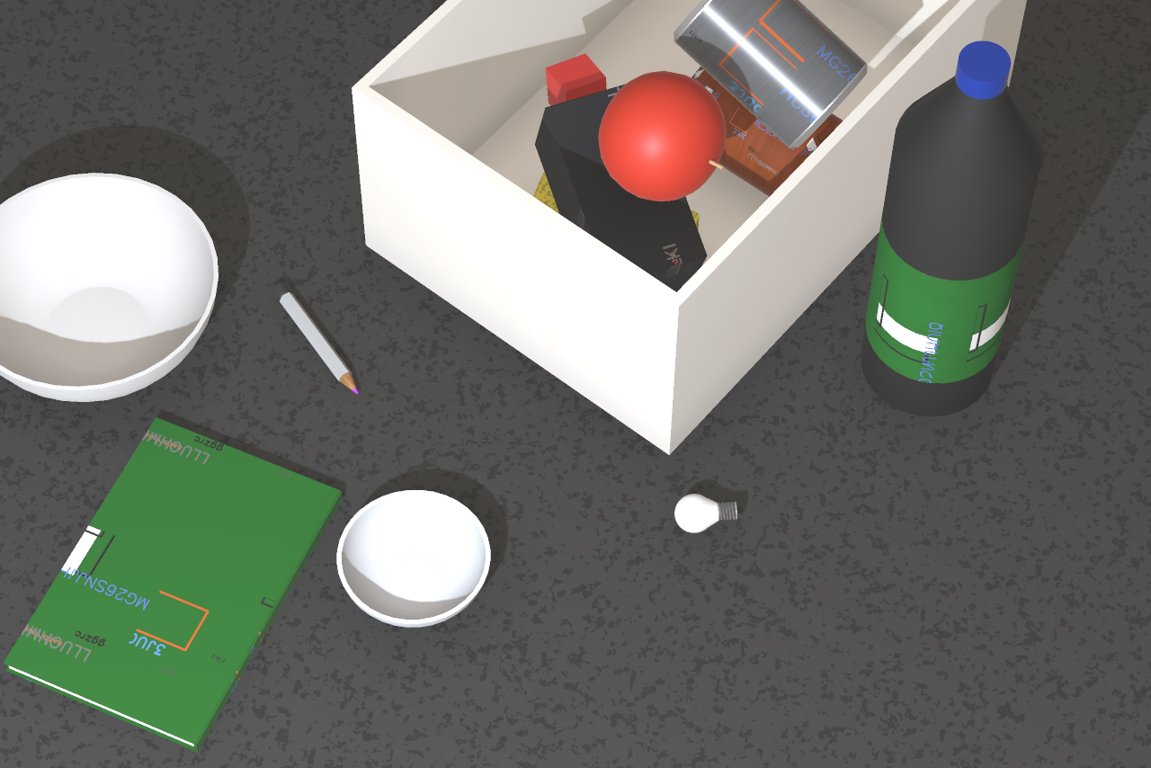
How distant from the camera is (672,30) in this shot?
6.937ft

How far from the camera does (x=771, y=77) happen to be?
1913 millimetres

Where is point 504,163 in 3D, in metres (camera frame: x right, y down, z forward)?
(-0.048, -0.151, 2.050)

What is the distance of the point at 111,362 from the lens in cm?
195.9

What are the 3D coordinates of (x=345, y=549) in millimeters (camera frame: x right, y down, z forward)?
(-143, 102, 1862)

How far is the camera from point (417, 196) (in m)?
1.915

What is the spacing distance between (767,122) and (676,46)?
0.189 m

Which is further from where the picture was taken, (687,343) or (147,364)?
(147,364)

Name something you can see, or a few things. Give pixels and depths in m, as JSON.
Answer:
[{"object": "bulb", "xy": [701, 513], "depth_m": 1.879}, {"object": "pencil", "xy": [314, 335], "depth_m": 1.964}]

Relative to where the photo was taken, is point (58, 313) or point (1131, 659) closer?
point (1131, 659)

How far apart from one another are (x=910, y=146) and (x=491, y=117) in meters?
0.386

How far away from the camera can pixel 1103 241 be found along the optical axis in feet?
6.633

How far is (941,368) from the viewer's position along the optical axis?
1.897 meters

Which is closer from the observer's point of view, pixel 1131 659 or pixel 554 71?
pixel 1131 659

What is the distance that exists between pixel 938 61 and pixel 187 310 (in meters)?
0.514

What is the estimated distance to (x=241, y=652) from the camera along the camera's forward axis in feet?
6.027

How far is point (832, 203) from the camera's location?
1.910 m

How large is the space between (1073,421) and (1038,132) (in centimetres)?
24.8
